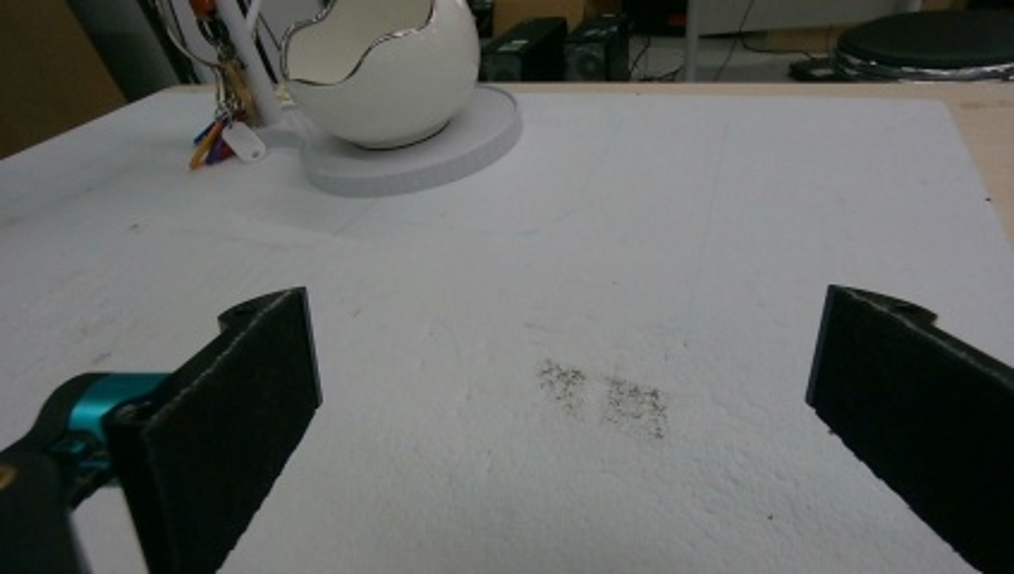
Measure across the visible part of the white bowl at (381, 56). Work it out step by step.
Physical size ≈ 13.2 cm
Edge pixels: (283, 74), (477, 74)
Size in the image = 477 - 283 = 194 px
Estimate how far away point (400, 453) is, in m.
0.19
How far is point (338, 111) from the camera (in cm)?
32.1
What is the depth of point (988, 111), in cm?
33.8
